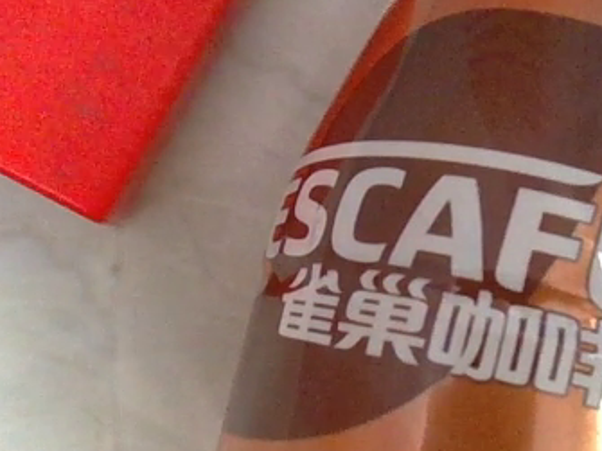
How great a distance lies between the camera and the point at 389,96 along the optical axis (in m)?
0.07

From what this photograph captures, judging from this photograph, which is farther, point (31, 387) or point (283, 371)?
point (31, 387)

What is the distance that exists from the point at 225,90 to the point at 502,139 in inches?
2.85

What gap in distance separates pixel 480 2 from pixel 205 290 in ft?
0.24

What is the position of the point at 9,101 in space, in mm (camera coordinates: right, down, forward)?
(-36, -15, 95)

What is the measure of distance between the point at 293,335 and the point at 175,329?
6.2 centimetres

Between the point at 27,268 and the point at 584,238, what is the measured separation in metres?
0.09

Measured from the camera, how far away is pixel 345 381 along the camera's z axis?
64 millimetres

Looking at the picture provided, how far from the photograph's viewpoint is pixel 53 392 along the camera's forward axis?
0.404ft

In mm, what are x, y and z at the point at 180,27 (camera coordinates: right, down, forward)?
(-15, -25, 98)

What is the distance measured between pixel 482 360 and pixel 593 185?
0.02m

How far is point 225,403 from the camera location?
0.13m

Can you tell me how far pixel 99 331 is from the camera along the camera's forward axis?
0.12 m

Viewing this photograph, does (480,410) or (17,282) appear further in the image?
(17,282)

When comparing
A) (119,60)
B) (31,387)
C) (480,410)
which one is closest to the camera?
(480,410)

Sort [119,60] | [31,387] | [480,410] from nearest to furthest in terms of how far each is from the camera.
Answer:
[480,410] < [119,60] < [31,387]

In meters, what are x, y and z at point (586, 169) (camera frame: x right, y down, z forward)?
(0.027, -0.005, 0.064)

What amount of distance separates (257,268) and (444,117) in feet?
0.22

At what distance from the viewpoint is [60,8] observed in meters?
0.10

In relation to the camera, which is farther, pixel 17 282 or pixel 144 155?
pixel 17 282

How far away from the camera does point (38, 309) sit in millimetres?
123

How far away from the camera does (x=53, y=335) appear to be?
0.405ft

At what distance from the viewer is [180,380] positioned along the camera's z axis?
4.98 inches
